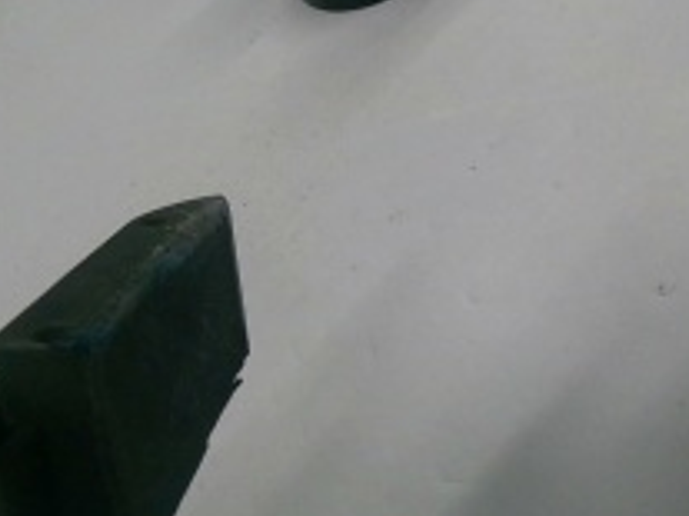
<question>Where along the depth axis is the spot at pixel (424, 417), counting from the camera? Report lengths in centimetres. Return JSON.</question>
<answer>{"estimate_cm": 13.1}</answer>
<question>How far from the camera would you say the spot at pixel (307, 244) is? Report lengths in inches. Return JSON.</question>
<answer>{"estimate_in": 6.6}</answer>
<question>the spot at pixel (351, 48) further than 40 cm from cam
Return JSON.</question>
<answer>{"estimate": false}</answer>
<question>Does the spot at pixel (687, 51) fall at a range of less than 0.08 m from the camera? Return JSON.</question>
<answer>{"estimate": false}</answer>
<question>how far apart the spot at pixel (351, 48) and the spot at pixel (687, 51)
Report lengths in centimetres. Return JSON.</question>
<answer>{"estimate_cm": 9.0}</answer>
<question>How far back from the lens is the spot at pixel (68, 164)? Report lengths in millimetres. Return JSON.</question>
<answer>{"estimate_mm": 228}</answer>
